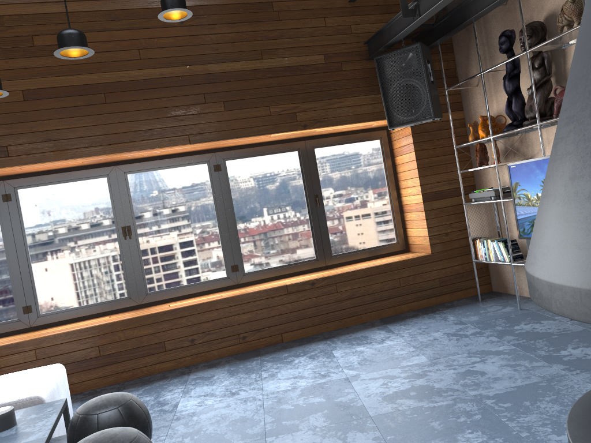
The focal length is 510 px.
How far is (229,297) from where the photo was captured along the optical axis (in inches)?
184

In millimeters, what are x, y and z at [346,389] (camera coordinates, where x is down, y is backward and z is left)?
(1111, -3370, -336)

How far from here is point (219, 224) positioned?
202 inches

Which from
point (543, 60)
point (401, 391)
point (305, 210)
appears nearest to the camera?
point (401, 391)

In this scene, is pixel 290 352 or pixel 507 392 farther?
pixel 290 352

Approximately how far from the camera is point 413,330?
447cm

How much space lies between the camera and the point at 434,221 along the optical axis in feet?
17.4

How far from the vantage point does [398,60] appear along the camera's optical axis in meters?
4.70

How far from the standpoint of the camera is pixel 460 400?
2900mm

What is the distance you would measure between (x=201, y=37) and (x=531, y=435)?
402cm

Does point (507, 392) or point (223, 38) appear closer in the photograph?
point (507, 392)

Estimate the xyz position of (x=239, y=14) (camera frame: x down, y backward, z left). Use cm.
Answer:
(-192, -477, 52)

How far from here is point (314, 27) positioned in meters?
4.98

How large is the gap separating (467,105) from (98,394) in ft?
14.6

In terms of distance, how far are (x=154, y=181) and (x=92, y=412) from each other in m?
2.89

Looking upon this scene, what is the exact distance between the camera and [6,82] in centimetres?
421

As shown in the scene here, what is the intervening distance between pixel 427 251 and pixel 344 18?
98.8 inches

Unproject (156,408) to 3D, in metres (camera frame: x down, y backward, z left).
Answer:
(1.33, -3.62, 0.98)

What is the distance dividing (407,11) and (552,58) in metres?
1.26

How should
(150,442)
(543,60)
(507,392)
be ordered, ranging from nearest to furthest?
1. (150,442)
2. (507,392)
3. (543,60)

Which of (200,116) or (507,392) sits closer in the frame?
(507,392)

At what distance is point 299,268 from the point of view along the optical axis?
5.35 metres

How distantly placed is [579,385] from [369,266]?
8.16ft
